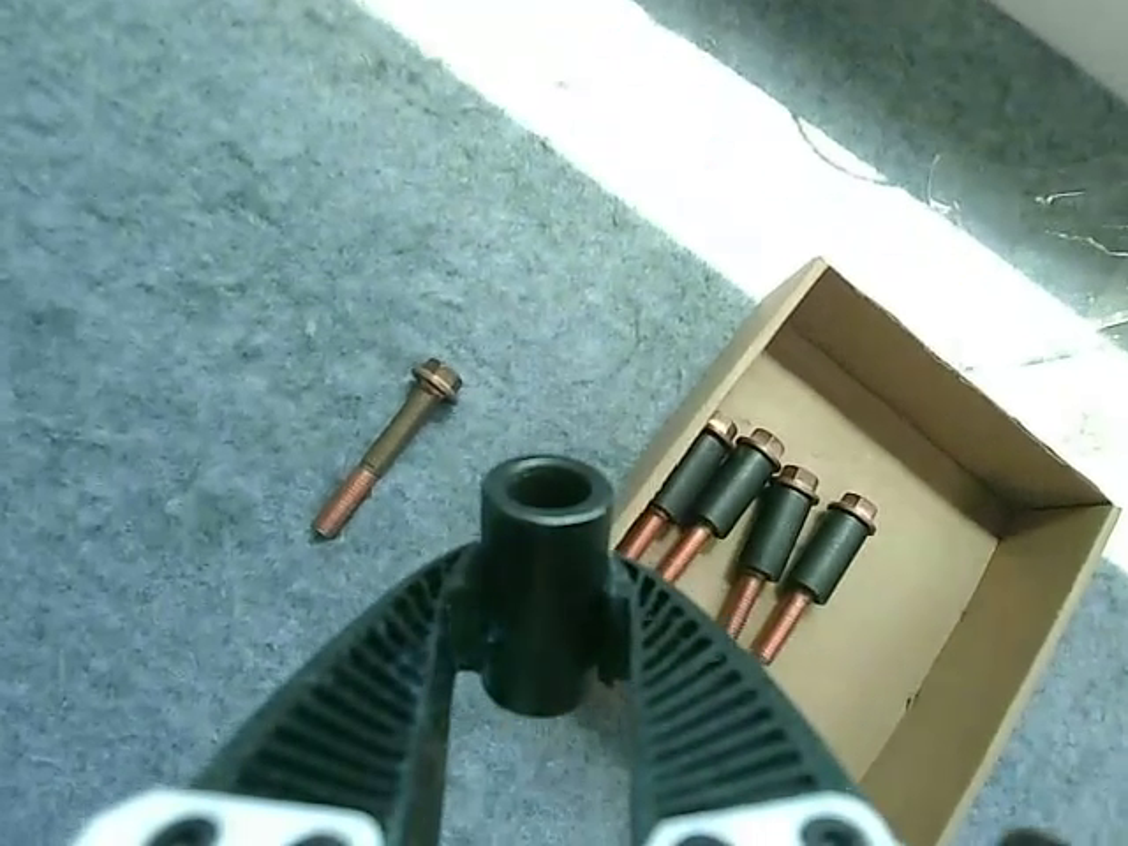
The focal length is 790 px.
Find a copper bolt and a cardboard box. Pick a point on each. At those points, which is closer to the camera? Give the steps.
Copper bolt: pixel (385, 450), depth: about 29.0 cm
Cardboard box: pixel (908, 601), depth: about 32.9 cm
Compare the depths: 29.0 < 32.9
Closer to the camera: copper bolt
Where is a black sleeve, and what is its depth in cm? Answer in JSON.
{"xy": [538, 531], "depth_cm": 10.4}
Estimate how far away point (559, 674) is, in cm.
11.5
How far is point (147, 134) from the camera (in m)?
0.301
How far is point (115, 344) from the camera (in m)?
0.285
